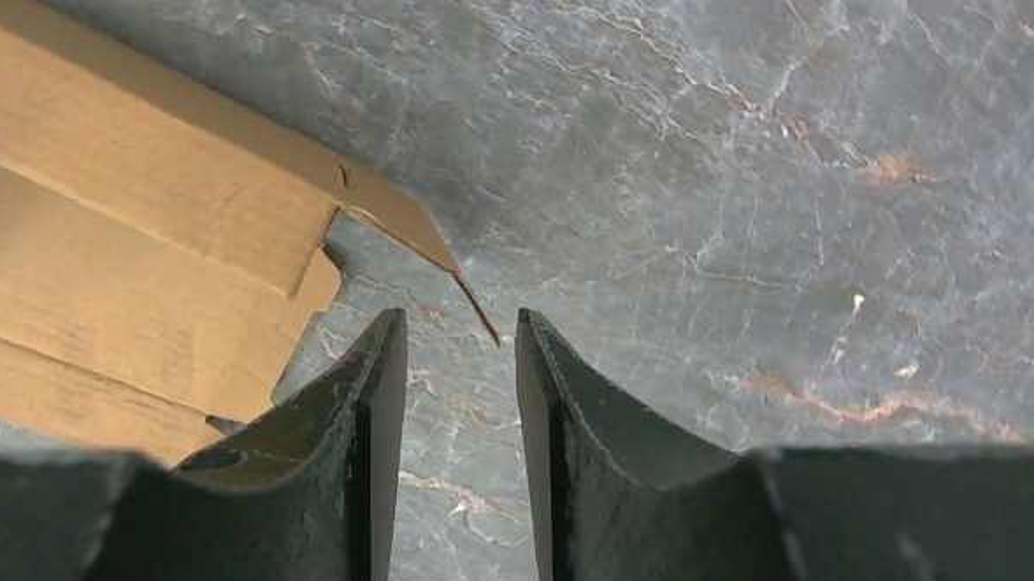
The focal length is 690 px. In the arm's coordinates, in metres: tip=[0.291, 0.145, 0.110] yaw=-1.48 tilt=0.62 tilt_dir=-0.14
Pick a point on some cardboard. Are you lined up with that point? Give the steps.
Cardboard: at (123, 274)
Spot straight below the gripper: (419, 230)
Offset right in the image ≈ -0.099 m
Offset up in the image ≈ -0.015 m
Image right, in the arm's axes = (cos(yaw), sin(yaw)) = (cos(-1.48), sin(-1.48)) = (0.091, -0.996)
Image up, in the arm's axes = (-sin(yaw), cos(yaw)) = (0.996, 0.091)
Move = offset right × image right + offset up × image up = -0.099 × (0.091, -0.996) + (-0.015) × (0.996, 0.091) = (-0.024, 0.097) m
Target = tip + move = (0.291, 0.145) + (-0.024, 0.097) = (0.267, 0.242) m
Distance to move = √((-0.024)² + 0.097²) = 0.100 m
Lined up (within 0.02 m)? 0.100 ≥ 0.02, so no
